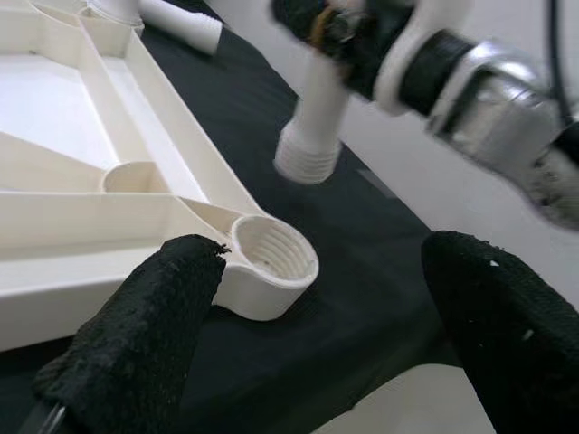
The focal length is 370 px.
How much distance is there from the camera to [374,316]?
29.5 centimetres

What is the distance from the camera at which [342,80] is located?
263mm

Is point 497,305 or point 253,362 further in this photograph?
point 253,362

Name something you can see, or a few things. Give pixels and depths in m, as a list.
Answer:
- corner socket [270,258]: 0.240 m

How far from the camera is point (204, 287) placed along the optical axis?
0.090 meters

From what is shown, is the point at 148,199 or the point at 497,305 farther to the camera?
the point at 148,199

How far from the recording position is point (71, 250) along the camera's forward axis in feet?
0.620

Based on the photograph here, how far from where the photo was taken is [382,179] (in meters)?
0.540

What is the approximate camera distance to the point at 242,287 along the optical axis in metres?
0.200

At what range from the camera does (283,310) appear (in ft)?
0.745

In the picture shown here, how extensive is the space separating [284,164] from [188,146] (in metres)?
0.090

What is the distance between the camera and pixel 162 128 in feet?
1.066

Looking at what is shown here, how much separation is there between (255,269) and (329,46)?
0.501 ft

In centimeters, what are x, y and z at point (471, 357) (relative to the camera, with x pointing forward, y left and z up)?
(7.7, -3.9, -3.0)

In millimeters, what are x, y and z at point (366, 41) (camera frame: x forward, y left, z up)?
(227, -48, 109)

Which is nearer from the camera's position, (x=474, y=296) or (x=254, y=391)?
(x=474, y=296)

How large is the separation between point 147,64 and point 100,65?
0.051 meters

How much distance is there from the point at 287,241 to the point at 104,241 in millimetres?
107
